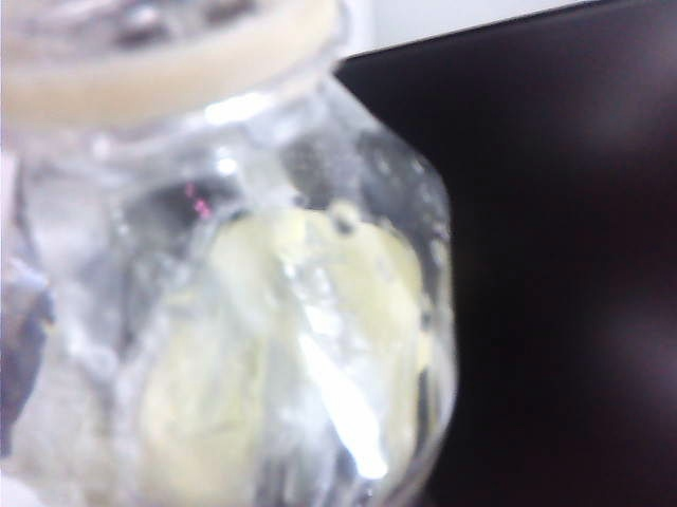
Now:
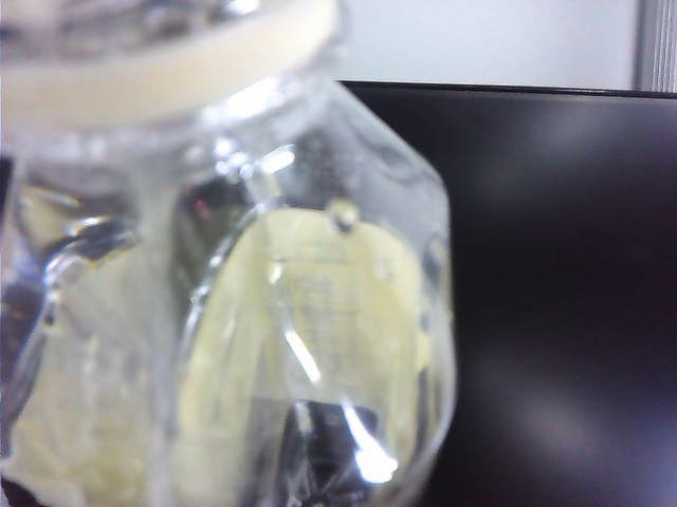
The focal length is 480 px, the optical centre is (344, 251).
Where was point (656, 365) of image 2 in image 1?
out of view
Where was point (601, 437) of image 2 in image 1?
out of view
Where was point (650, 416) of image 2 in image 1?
out of view
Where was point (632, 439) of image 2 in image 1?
out of view
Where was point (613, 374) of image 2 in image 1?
out of view
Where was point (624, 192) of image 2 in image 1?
out of view
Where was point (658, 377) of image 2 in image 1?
out of view
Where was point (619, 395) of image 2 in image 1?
out of view
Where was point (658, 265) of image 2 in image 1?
out of view
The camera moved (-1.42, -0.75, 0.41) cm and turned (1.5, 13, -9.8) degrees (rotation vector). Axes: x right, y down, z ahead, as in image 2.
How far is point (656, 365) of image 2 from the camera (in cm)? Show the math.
Match in image 1: out of view, so can't triangulate
Depth by eye ≈ 21.1 cm
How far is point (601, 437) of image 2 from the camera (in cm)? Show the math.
Match in image 1: out of view, so can't triangulate
Depth by eye ≈ 21.1 cm
